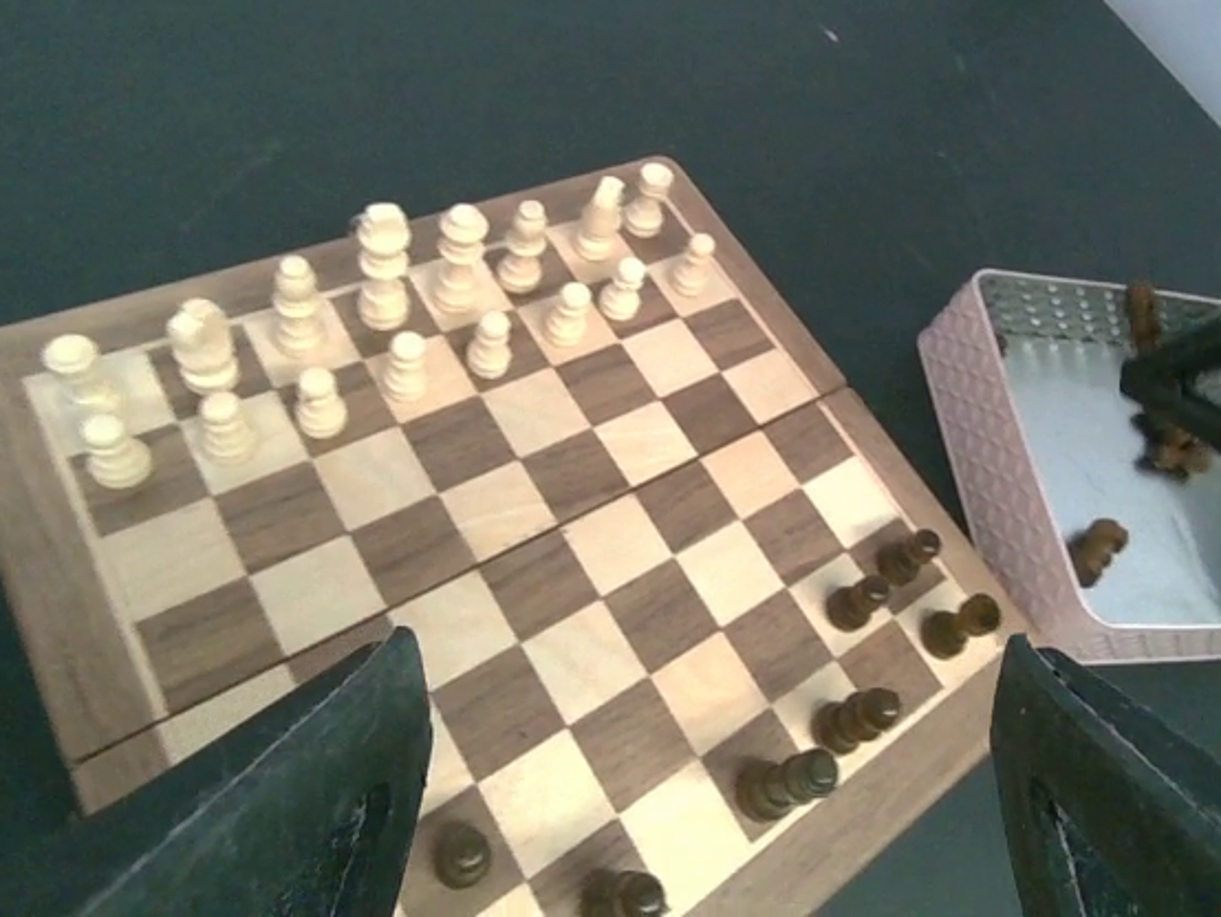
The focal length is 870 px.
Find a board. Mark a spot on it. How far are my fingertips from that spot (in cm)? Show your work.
Where the fingertips would meet: at (714, 692), depth ~ 9.6 cm
Board: at (609, 532), depth ~ 30.0 cm
Ahead = object depth - fingertip depth = 30.0 - 9.6 = 20.4 cm
Right of the fingertips ~ -3.5 cm
Down from the fingertips ~ 1.5 cm
Total distance = sqrt(ahead**2 + right**2 + down**2) = sqrt(20.4**2 + (-3.5)**2 + 1.5**2) = 20.8 cm
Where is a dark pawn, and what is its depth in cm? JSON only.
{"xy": [869, 713], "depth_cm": 25.7}
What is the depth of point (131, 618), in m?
0.242
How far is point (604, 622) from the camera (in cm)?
28.4
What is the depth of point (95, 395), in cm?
26.0
